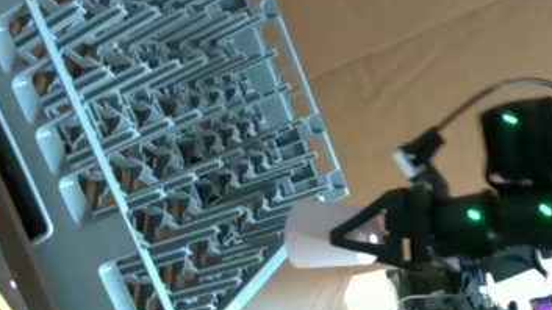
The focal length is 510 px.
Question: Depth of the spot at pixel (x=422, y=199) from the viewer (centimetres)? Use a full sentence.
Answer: Looking through the camera, the spot at pixel (x=422, y=199) is about 45.1 cm away.

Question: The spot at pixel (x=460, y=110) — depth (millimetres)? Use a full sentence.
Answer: The spot at pixel (x=460, y=110) is at a depth of 894 mm.

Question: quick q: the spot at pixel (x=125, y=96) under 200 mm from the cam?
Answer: no

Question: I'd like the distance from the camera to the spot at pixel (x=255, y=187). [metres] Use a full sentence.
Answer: Looking through the camera, the spot at pixel (x=255, y=187) is about 0.708 m away.

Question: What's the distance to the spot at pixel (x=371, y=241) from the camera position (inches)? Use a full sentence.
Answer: The spot at pixel (x=371, y=241) lies at roughly 18.3 in from the camera.

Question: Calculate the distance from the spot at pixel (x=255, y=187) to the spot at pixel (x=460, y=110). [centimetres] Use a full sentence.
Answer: Measured point to point, the spot at pixel (x=255, y=187) and the spot at pixel (x=460, y=110) are 41.8 cm apart.

